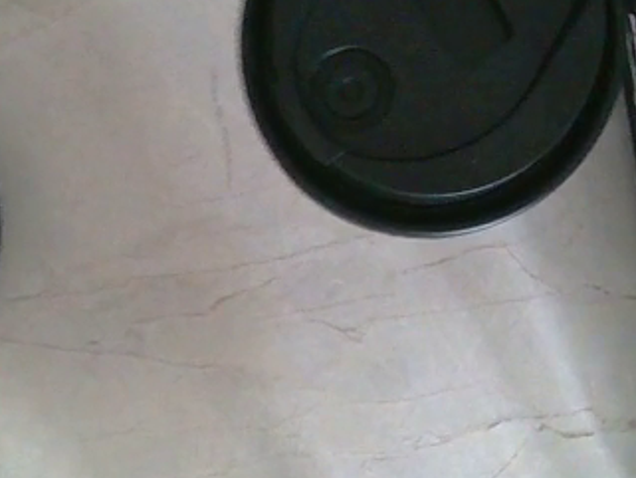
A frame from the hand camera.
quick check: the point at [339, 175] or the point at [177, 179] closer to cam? the point at [339, 175]
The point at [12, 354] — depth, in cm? 30.4 cm
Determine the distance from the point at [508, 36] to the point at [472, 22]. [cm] 0.8 cm
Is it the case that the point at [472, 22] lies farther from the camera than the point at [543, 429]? no
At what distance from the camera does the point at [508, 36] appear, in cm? 16.8 cm
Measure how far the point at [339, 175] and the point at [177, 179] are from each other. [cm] 13.5 cm
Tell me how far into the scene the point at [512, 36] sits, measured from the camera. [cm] 16.8 cm
